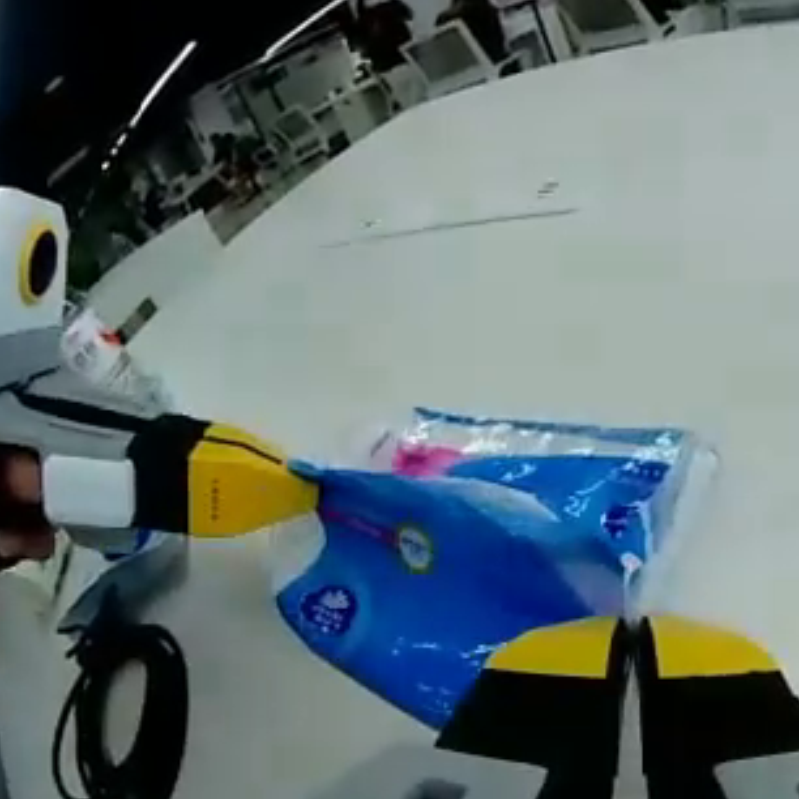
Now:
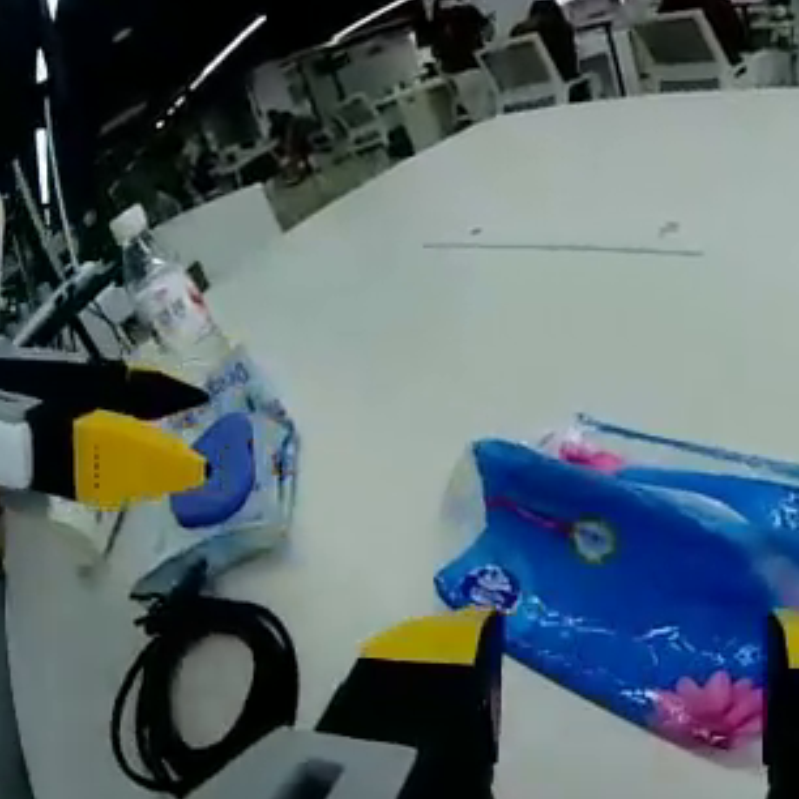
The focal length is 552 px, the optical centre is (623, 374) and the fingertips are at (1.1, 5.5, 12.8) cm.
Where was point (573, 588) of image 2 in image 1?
[402, 601]
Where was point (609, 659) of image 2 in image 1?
[435, 674]
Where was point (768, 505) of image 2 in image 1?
[581, 489]
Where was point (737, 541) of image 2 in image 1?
[538, 539]
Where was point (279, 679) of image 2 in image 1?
[169, 696]
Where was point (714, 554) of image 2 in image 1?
[519, 554]
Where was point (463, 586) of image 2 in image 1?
[304, 605]
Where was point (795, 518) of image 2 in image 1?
[606, 502]
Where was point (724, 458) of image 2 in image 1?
[562, 433]
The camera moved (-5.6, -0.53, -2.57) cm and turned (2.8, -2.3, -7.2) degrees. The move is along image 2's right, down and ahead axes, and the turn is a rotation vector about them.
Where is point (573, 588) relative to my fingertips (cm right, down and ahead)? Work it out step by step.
In image 1: (402, 601)
Lens distortion: too large to triangulate
Depth: about 17.8 cm
Right of the camera: about -1.7 cm
Down from the camera: about 7.3 cm
Offset = (right, down, depth) - fingertips = (-1.7, 7.3, 17.8) - (1.1, 5.5, 12.8) = (-2.8, 1.8, 5.0) cm
Between the fingers? no
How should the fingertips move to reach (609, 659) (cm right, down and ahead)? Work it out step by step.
In image 1: (435, 674)
Lens distortion: too large to triangulate
Depth: about 15.5 cm
Right of the camera: about -0.4 cm
Down from the camera: about 8.9 cm
Offset = (right, down, depth) - fingertips = (-0.4, 8.9, 15.5) - (1.1, 5.5, 12.8) = (-1.5, 3.4, 2.7) cm
Between the fingers? no
